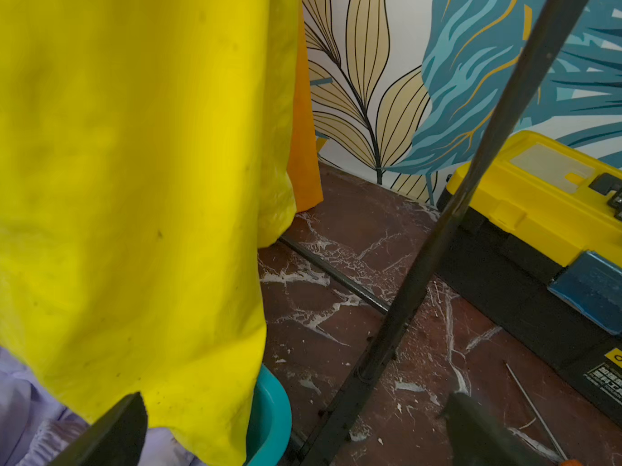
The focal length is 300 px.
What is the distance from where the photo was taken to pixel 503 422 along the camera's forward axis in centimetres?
34.2

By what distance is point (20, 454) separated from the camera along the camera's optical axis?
0.20 m

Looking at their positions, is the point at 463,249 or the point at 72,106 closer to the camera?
the point at 72,106

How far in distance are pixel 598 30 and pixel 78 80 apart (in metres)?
0.59

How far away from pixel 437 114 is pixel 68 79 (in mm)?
567

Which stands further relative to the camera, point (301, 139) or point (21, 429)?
point (301, 139)

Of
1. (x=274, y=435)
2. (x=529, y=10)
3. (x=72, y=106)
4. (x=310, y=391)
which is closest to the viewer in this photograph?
(x=72, y=106)

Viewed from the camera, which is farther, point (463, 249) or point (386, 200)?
point (386, 200)

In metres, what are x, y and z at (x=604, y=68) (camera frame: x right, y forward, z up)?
(0.393, 0.436, 0.206)

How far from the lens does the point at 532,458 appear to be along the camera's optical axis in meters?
0.07

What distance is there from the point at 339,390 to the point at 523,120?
474 mm

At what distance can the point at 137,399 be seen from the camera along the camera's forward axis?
0.288 ft

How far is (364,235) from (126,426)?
1.497 ft

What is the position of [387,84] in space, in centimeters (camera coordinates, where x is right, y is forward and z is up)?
(13.4, 55.6, 24.8)

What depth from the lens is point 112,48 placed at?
0.09 metres

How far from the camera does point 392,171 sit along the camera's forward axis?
63.5 centimetres

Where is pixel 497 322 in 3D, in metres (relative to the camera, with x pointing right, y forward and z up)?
(0.250, 0.426, -0.113)

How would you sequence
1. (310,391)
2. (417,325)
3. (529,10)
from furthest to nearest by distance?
(529,10) → (417,325) → (310,391)

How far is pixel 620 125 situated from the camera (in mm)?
459

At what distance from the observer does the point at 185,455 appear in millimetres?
196

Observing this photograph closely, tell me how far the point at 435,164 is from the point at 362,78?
20.2 cm

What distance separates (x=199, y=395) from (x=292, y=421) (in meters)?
0.16

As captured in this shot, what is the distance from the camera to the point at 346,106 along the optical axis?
60.7 centimetres
